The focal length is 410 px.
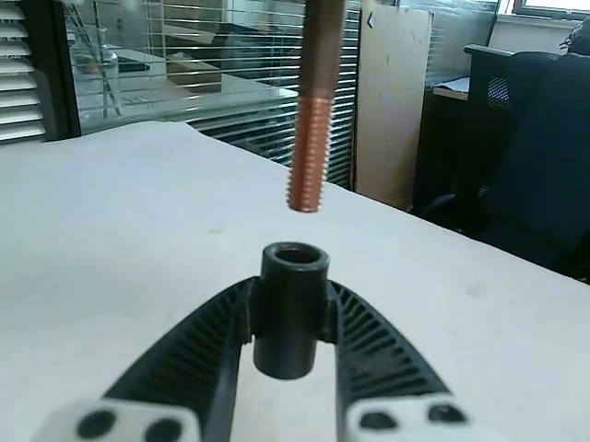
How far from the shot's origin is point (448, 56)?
1964 mm

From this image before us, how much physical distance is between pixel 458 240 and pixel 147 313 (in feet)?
1.065

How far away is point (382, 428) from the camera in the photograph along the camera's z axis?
0.074 m

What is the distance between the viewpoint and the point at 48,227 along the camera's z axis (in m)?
0.402

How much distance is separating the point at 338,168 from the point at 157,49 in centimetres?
66.0

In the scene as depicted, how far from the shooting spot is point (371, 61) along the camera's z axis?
50.73 inches

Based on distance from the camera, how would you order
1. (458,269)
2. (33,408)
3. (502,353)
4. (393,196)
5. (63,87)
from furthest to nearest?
1. (393,196)
2. (63,87)
3. (458,269)
4. (502,353)
5. (33,408)

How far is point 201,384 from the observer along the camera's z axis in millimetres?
87

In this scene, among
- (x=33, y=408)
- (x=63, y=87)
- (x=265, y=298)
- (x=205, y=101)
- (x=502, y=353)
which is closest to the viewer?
(x=265, y=298)

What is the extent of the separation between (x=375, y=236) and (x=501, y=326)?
155mm

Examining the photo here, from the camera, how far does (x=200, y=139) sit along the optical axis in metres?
0.674

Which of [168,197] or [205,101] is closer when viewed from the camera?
[168,197]

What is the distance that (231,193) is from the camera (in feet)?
1.664

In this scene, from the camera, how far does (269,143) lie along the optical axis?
1082 millimetres

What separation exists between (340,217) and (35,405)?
0.330m

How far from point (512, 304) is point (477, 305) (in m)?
0.032

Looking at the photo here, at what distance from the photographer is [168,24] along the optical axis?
2.566 feet

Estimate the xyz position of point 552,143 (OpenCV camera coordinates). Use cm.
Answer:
(26.8, -8.4, 44.9)

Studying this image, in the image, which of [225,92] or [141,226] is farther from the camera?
[225,92]

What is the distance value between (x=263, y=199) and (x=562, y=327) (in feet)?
1.072

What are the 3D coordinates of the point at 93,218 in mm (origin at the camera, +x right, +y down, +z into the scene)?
(-214, -3, 426)

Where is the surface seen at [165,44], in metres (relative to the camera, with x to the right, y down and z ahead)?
(-0.260, -0.333, 0.787)
